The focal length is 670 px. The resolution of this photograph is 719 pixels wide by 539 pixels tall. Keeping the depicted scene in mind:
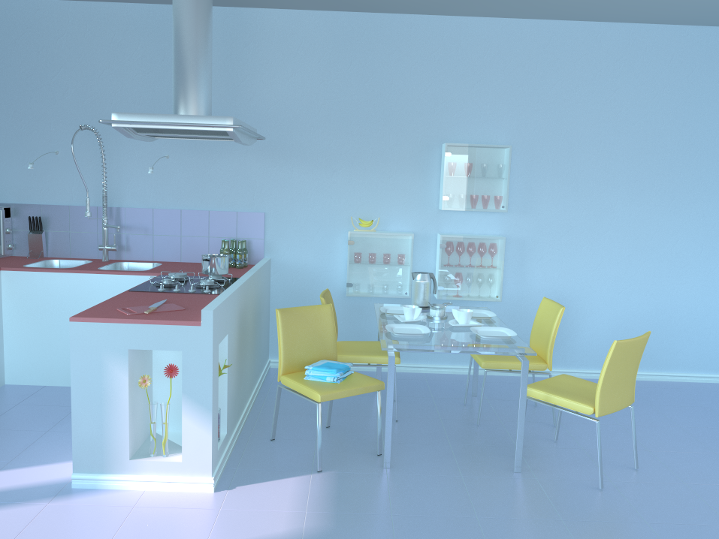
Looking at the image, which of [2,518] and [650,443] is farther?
[650,443]

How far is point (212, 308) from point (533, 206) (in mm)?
2705

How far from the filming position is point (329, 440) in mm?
3511

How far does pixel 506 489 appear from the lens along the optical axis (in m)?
3.01

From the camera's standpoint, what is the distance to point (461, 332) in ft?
11.6

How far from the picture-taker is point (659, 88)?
4.61m

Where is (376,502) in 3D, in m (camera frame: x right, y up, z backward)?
(0.07, -1.00, -2.84)

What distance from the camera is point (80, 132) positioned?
462 cm

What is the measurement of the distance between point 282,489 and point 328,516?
12.3 inches

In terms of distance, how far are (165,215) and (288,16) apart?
160 cm

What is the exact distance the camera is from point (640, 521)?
2767mm

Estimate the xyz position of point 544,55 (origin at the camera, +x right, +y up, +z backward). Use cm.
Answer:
(127, 146, -458)

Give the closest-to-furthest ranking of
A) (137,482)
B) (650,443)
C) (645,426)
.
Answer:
1. (137,482)
2. (650,443)
3. (645,426)

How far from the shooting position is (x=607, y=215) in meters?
4.72

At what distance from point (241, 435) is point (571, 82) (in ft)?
10.5

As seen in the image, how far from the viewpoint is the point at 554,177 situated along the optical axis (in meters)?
4.68

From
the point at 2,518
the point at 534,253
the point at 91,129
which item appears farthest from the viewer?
the point at 534,253

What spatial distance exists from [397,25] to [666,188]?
2200 millimetres

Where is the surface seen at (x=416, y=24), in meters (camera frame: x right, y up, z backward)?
(0.39, 1.67, -4.54)

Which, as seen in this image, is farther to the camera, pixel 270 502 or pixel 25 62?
pixel 25 62

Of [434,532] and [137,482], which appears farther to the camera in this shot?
[137,482]

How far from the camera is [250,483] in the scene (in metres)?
2.98

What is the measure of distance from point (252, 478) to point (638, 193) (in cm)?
332
